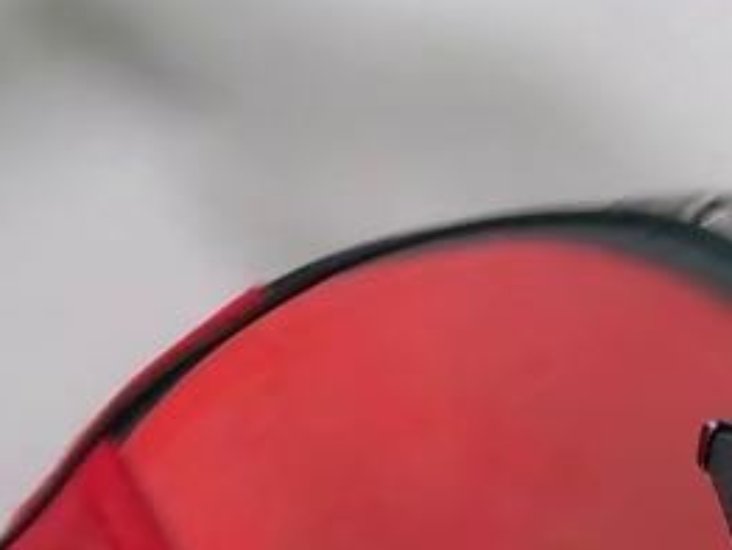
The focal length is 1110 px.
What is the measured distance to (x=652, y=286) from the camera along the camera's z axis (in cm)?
25.8

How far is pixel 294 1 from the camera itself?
0.347 metres

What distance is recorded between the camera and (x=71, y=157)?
0.311 meters

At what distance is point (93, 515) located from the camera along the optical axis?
8.85 inches

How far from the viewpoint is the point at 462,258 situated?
0.266 meters

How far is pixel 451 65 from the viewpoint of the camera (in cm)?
32.7

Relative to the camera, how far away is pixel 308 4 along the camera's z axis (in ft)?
1.137

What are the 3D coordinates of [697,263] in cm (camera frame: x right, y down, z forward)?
(7.4, -0.2, 26.1)

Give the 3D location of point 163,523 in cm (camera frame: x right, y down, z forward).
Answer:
(-4.3, 5.3, 22.7)

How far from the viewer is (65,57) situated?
1.104 feet

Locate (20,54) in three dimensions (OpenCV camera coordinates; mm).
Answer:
(-107, -69, 338)

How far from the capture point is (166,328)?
0.895 feet
